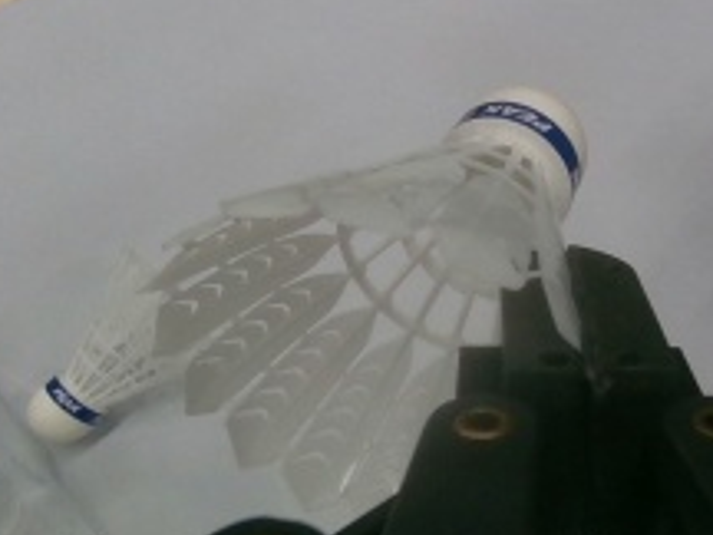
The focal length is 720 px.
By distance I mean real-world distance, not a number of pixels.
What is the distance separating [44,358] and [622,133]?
33.2cm

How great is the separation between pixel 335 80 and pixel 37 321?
0.644ft

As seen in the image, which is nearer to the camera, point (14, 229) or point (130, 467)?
point (130, 467)

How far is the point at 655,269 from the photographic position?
38.7 centimetres

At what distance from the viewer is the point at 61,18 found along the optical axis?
1.375ft

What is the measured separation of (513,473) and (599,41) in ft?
1.47

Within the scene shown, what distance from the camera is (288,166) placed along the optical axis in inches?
15.55

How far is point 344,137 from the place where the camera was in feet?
1.33

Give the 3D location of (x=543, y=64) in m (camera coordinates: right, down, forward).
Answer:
(0.117, -0.129, 0.439)

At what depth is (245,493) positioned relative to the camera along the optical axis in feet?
1.07

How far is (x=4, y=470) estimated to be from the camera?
324 millimetres

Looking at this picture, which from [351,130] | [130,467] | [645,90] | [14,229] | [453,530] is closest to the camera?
[453,530]

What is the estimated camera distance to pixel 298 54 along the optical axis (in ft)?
1.40

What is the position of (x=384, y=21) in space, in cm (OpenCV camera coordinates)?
(1.8, -15.1, 44.2)

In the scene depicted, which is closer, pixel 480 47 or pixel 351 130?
pixel 351 130

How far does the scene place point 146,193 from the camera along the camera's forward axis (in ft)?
1.25

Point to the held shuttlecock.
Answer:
(453, 222)

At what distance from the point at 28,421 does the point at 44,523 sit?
43 mm
